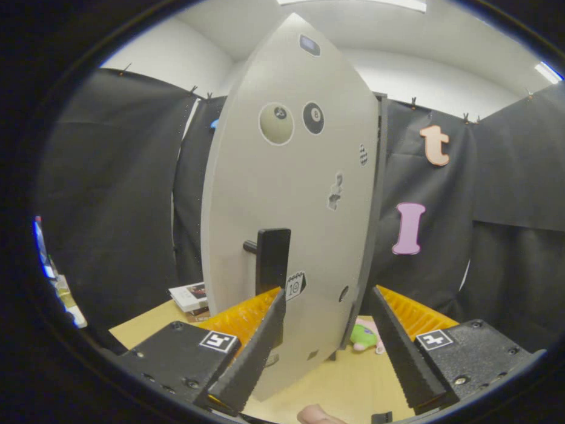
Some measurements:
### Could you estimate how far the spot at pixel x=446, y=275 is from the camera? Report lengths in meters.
About 0.610m.

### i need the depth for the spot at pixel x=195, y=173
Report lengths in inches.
About 41.5in.

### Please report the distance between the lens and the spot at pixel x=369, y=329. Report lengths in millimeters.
About 509mm.

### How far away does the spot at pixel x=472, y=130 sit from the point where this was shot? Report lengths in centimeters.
About 53.3cm.

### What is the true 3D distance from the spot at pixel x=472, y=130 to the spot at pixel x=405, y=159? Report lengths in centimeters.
About 50.3cm.

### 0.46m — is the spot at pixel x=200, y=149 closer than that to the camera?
Nope.

